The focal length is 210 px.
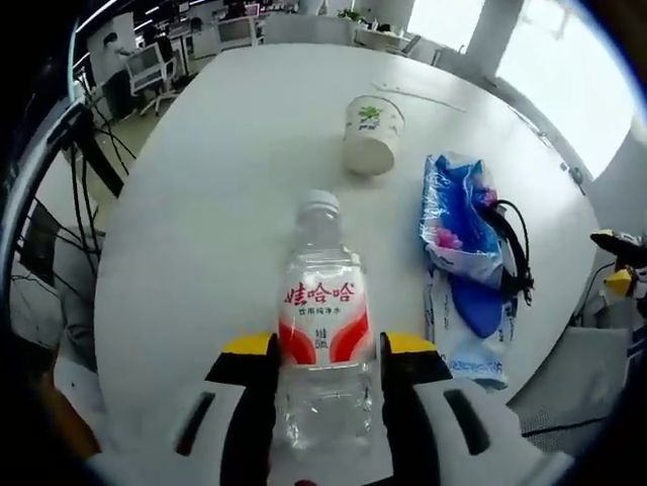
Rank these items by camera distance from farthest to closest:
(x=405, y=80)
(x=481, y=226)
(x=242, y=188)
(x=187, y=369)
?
(x=405, y=80) > (x=242, y=188) > (x=481, y=226) > (x=187, y=369)

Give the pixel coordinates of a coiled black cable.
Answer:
(520, 255)

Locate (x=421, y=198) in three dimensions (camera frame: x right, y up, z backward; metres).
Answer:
(0.101, 0.047, -0.219)

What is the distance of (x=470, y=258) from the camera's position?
0.462 ft

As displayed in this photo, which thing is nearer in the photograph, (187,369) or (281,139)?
(187,369)

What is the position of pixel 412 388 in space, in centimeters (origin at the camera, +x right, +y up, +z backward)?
(2.9, -5.1, -5.7)

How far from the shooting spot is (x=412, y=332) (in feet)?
0.49

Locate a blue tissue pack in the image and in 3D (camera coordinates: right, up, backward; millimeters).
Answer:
(457, 218), at (119, 22, -174)

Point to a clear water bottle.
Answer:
(321, 304)

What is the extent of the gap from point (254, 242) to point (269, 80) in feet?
1.26

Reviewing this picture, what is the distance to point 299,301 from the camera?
0.10 m

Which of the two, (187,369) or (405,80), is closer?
(187,369)

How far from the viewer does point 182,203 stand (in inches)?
7.02

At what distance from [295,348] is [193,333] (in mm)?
95

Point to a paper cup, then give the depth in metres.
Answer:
(368, 135), 0.177 metres

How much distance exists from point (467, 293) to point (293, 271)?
15.3 centimetres

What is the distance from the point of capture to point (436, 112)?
14.27 inches

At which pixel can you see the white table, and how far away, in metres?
(222, 183), 0.195 metres

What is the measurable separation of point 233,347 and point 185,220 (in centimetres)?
14.4

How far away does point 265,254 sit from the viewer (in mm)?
166

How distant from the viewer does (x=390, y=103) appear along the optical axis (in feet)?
0.66

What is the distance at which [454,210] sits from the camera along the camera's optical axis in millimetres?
179
